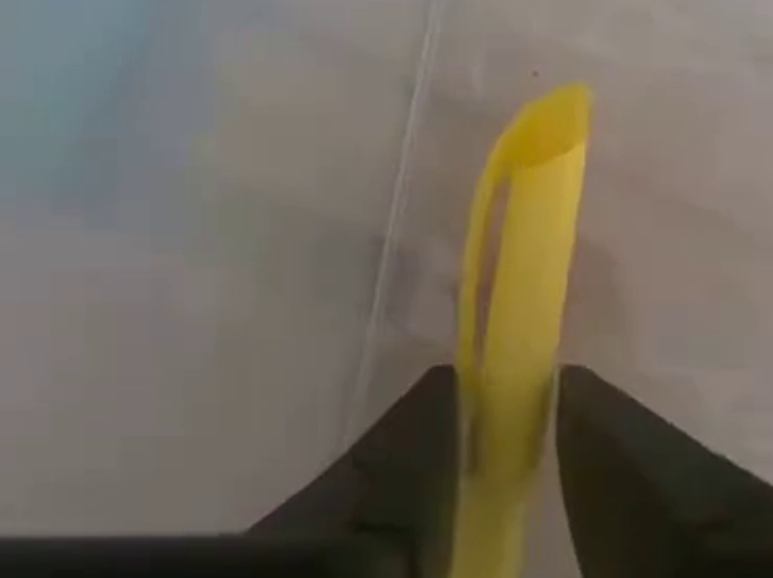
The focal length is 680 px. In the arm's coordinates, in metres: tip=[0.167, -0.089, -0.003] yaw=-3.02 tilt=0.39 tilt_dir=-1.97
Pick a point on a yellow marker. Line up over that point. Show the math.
Yellow marker: at (512, 298)
Going straight down, the gripper lands at: (500, 388)
Offset right in the image ≈ 0.003 m
Offset up in the image ≈ 0.016 m
Image right, in the arm's axes = (cos(yaw), sin(yaw)) = (cos(-3.02), sin(-3.02)) = (-0.993, -0.121)
Image up, in the arm's axes = (-sin(yaw), cos(yaw)) = (0.121, -0.993)
Move = offset right × image right + offset up × image up = 0.003 × (-0.993, -0.121) + 0.016 × (0.121, -0.993) = (-0.001, -0.016) m
New position = tip + move = (0.167, -0.089) + (-0.001, -0.016) = (0.166, -0.105) m
Length of the move = √((-0.001)² + (-0.016)²) = 0.016 m
Already lined up (within 0.02 m)? 0.016 < 0.02, so yes
